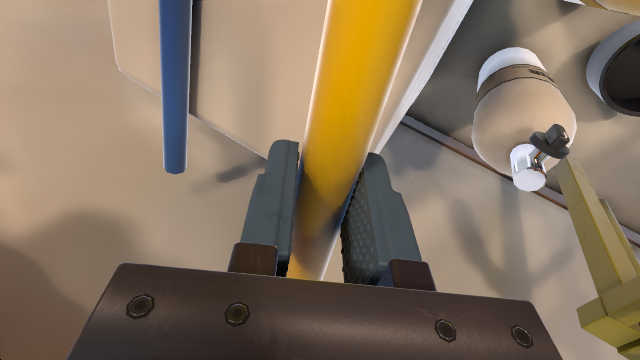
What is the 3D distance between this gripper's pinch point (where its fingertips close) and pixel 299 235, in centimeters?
2.6

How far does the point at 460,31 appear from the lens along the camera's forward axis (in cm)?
63.4

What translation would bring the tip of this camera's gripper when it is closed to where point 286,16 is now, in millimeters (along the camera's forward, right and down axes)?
(85, -25, -118)

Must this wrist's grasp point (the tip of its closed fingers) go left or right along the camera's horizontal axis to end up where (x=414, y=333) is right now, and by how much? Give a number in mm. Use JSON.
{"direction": "right", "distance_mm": 19}

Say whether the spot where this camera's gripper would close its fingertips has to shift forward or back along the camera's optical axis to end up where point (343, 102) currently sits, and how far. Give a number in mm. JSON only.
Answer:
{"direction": "back", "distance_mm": 45}

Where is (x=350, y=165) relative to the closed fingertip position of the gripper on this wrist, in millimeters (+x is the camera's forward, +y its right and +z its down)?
(-28, 10, -5)

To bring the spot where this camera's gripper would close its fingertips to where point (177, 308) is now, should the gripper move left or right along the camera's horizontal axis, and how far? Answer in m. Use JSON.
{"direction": "left", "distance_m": 0.028}

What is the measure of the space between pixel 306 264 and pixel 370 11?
0.355 ft

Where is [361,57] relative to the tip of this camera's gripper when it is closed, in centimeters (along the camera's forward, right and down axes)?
(-5.4, 1.0, -3.2)

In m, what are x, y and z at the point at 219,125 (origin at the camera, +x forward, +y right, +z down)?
(0.301, -0.101, -0.055)

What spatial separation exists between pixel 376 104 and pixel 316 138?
0.88 inches

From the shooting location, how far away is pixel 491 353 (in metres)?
0.062

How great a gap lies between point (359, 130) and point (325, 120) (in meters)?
0.011

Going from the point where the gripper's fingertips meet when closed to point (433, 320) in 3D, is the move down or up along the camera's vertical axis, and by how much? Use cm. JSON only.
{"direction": "down", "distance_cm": 3.0}

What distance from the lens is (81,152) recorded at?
38.6 centimetres

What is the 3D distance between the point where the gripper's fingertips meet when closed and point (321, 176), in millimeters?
25

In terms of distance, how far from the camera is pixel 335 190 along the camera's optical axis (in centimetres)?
11.0

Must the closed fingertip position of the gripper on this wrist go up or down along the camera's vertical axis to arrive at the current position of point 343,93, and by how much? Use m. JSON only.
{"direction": "up", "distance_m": 0.025}

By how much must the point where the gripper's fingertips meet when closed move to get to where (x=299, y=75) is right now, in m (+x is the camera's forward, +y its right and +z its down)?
(0.104, -0.017, -0.082)

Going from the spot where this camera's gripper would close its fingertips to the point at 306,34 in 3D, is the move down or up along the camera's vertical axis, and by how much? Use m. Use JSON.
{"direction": "up", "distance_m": 0.105}
